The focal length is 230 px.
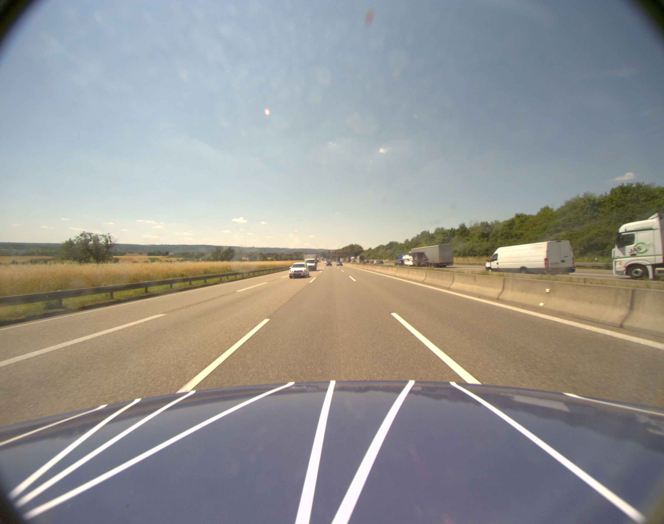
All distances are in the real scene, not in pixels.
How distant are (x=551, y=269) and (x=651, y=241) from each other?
4621mm

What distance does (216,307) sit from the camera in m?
9.27

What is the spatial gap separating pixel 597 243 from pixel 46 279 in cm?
5446

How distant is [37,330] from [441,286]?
1544 centimetres

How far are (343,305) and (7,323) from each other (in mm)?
10458

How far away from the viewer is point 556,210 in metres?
49.7

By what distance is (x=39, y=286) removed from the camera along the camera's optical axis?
10726 mm

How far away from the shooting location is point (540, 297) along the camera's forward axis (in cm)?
672

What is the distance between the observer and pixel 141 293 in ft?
42.1

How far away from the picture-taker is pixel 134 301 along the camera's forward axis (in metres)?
11.4

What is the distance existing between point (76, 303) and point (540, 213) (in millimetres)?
74032

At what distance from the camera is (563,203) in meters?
46.8

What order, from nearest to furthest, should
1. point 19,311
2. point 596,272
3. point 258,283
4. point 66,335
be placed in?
point 66,335
point 19,311
point 258,283
point 596,272

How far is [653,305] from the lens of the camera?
4.39 meters

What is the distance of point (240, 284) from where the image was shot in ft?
63.0

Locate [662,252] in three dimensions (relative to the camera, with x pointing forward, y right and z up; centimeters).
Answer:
(1311, 1849, 68)

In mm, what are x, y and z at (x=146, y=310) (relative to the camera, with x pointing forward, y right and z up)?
(9306, -7440, -1819)

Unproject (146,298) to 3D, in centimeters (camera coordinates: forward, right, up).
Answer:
(1208, -965, -178)

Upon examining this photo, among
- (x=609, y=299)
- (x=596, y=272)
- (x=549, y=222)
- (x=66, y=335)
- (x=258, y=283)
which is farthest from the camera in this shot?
(x=549, y=222)

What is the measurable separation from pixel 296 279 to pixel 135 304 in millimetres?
13455

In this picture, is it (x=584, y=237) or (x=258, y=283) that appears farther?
(x=584, y=237)

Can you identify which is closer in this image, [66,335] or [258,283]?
[66,335]

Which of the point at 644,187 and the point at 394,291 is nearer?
the point at 394,291
